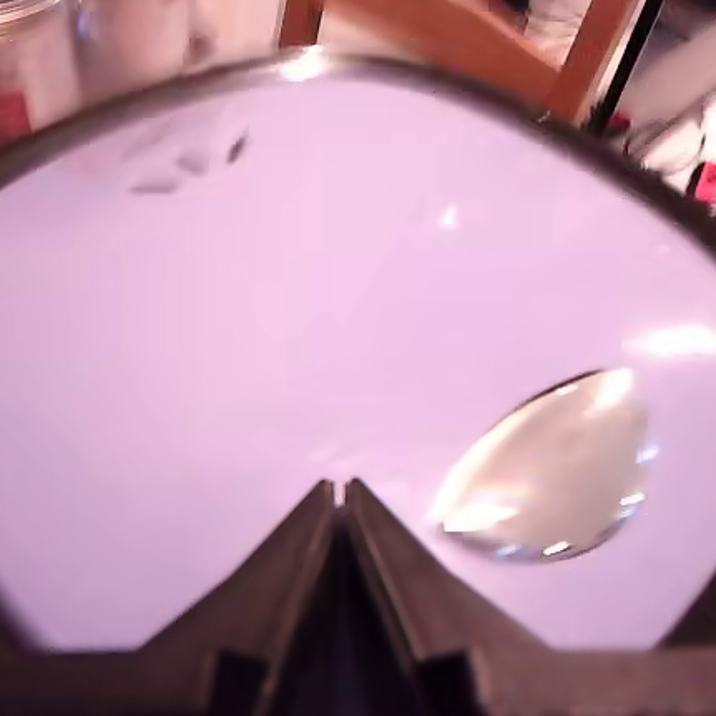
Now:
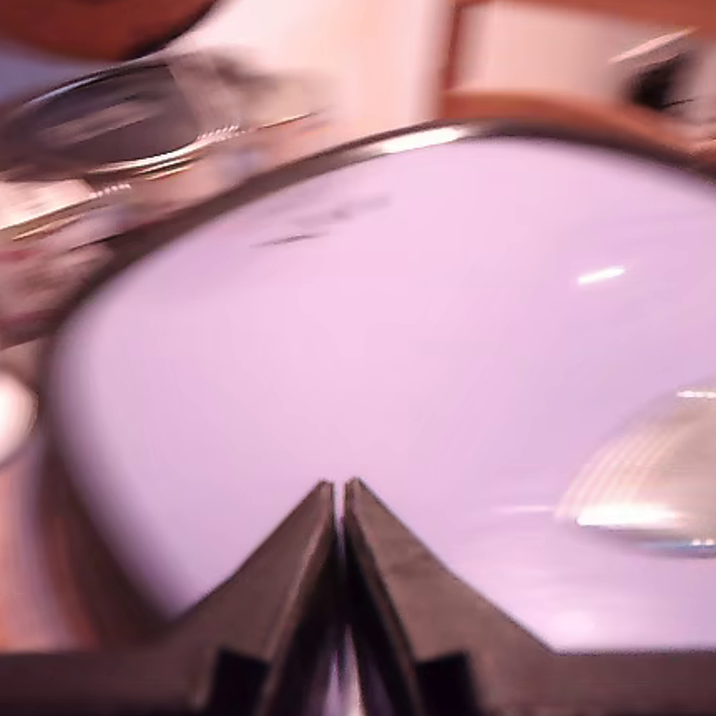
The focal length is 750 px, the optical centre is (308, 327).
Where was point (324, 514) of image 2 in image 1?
on the gripper
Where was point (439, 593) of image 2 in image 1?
on the gripper
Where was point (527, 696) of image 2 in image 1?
on the gripper
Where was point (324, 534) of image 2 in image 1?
on the gripper
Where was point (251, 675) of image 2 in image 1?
on the gripper
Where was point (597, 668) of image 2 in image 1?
on the gripper
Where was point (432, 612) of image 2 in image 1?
on the gripper
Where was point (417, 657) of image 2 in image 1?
on the gripper
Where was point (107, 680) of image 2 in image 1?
on the gripper
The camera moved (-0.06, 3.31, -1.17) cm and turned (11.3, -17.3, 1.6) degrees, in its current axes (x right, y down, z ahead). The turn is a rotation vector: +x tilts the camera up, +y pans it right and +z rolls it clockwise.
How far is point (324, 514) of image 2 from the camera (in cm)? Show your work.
Match in image 1: it moves with the camera, so can't triangulate
Depth ≈ 11.5 cm
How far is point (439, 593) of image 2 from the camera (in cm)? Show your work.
Match in image 1: it moves with the camera, so can't triangulate
Depth ≈ 9.0 cm
